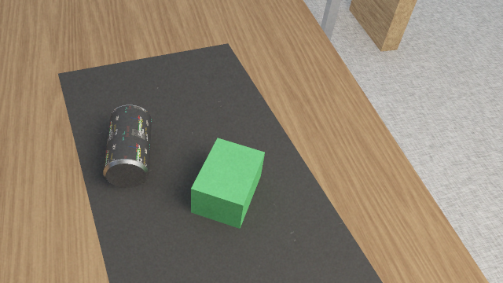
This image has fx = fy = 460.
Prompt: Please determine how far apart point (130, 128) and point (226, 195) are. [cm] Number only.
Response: 18.7

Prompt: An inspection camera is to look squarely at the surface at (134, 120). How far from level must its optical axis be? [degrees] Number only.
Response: 73

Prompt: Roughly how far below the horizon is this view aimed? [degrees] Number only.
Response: 47

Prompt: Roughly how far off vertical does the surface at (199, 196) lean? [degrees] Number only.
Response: 1

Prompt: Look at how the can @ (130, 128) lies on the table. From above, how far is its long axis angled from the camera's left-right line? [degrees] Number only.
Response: 83

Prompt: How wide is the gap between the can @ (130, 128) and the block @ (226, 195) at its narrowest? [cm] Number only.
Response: 7.6

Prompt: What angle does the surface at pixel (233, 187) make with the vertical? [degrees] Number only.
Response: 90

